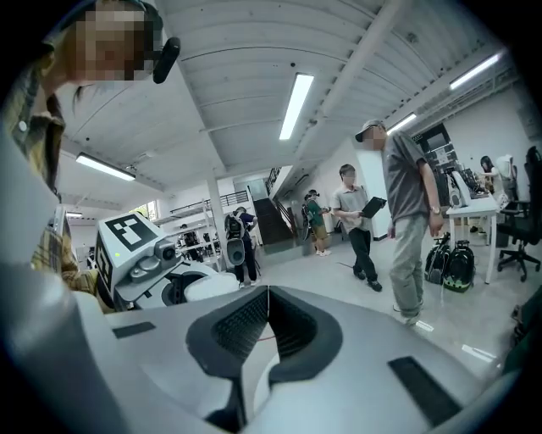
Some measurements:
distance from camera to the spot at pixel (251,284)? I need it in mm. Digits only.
2333
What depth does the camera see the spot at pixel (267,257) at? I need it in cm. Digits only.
338.8
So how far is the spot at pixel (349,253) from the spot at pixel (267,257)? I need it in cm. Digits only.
204.5
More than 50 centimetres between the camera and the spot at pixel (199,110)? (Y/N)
Y
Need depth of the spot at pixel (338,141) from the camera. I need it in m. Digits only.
2.998
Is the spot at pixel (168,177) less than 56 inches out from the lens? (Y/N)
N
